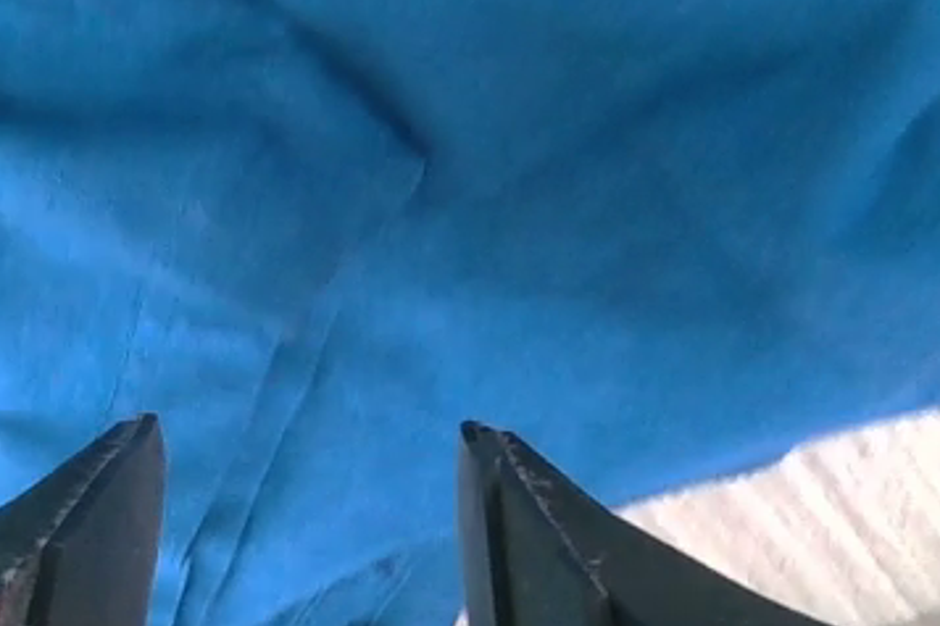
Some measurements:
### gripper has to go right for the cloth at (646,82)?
yes

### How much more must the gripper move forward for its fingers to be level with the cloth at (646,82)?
approximately 27 millimeters

